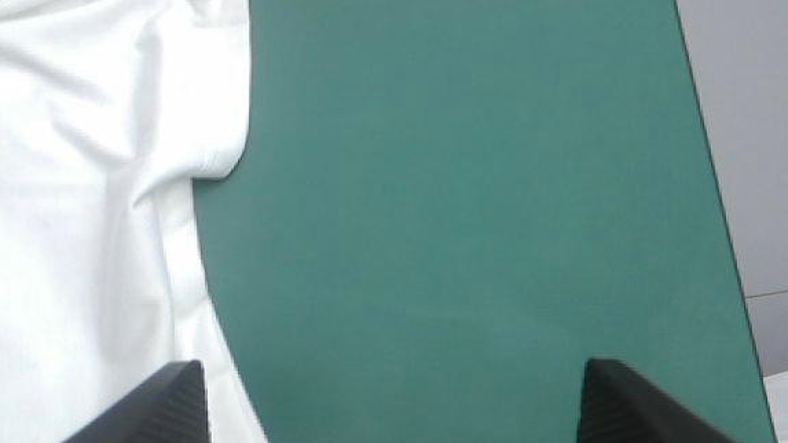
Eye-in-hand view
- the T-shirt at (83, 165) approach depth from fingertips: 222 millimeters
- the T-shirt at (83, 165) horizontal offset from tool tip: left: 149 millimeters
